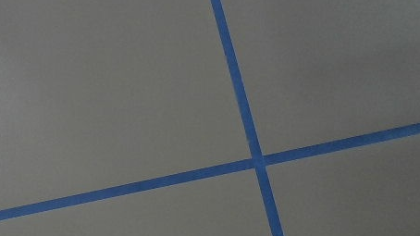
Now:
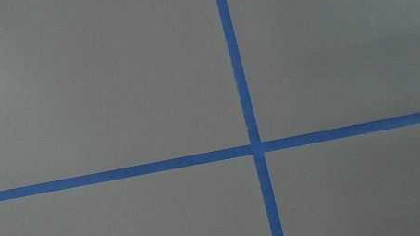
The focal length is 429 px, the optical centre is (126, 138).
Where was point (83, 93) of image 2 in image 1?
[87, 111]
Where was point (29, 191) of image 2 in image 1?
[36, 208]
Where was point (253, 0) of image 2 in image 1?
[251, 16]
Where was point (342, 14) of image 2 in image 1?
[339, 27]
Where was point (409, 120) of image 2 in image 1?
[408, 131]
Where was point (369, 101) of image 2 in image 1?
[368, 113]
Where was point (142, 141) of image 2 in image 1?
[146, 157]
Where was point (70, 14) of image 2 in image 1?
[72, 34]
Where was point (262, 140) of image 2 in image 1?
[263, 153]
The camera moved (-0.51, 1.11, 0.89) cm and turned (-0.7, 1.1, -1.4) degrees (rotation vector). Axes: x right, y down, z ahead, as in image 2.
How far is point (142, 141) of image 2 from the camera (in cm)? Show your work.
Same point in image 1: (146, 157)
Lens distortion: small
Without the rotation = (146, 157) rotated by (0.7, -1.1, 1.4) degrees = (137, 152)
Shift in y = 152 - 141 = 11 px
Pixels from centre = 152 - 138 = 14 px
Depth = (focal length * move down - pixels from centre * move ahead) / shift = (429 * 1.11 - 14 * 0.89) / 11 = (476.19 - 12.46) / 11 = 463.73 / 11 = 42.2 cm
